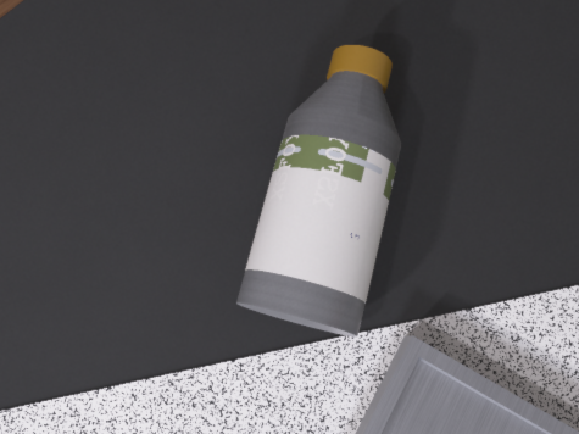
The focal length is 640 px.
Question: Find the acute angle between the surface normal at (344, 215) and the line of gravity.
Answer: 16°

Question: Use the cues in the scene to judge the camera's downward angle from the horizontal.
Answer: 79°

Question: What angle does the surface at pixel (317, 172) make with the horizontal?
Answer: 16°

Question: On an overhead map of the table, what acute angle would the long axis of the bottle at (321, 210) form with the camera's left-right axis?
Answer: 75°

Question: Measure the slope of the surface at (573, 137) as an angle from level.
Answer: 0°

